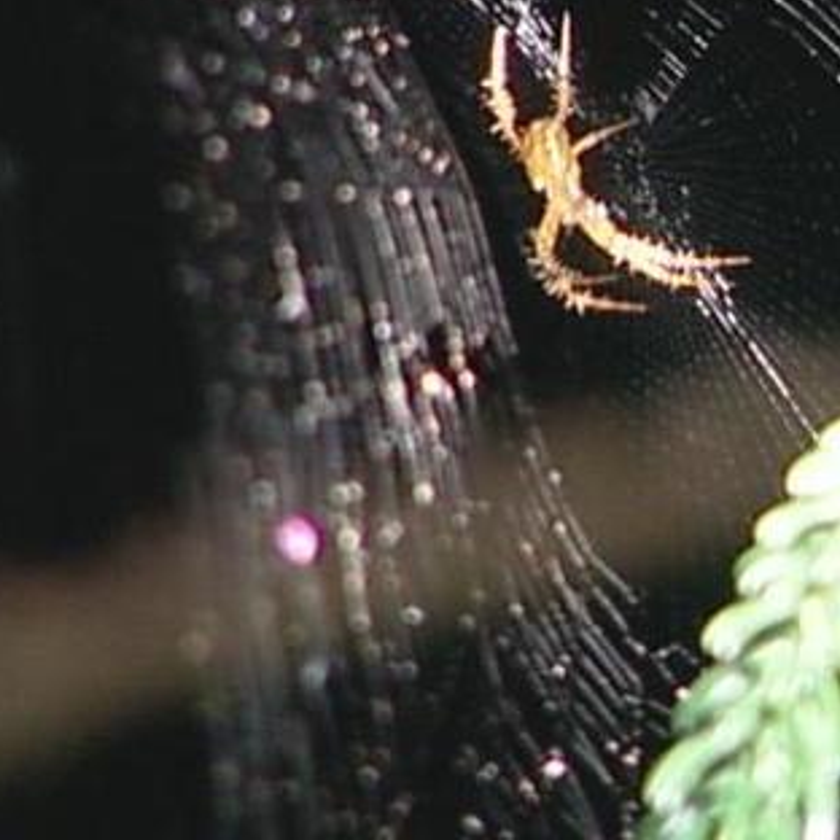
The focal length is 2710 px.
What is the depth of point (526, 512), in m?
0.174
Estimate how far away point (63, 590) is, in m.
0.132
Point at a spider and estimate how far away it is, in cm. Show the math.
Position in the image: (574, 200)
Endpoints: (488, 47), (644, 308)
Size in pixels = sqrt((644 - 488)**2 + (308 - 47)**2) = 304 px
Real size ~ 2.3 cm
Depth = focal length * real size / size in pixels = 2710 * 2.3 / 304 = 20.5 cm
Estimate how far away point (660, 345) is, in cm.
20.0
